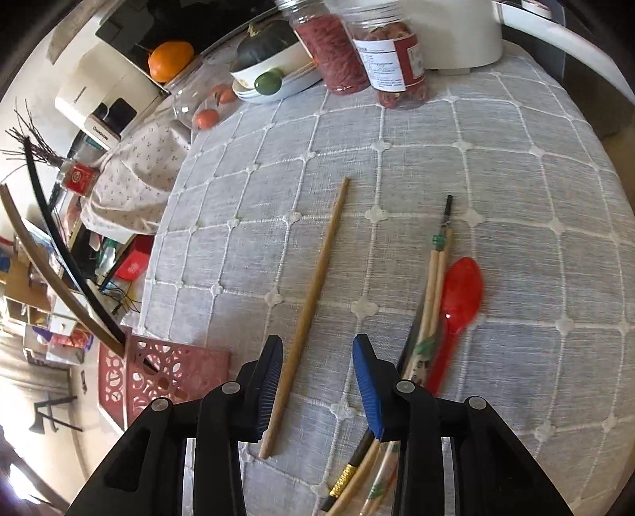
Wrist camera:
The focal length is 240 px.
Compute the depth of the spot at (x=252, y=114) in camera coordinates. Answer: 29.2 centimetres
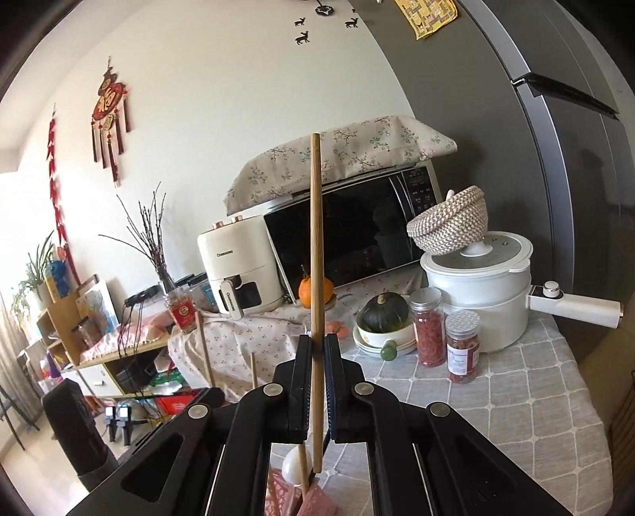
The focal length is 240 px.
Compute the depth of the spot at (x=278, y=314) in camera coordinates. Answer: 69.7 centimetres
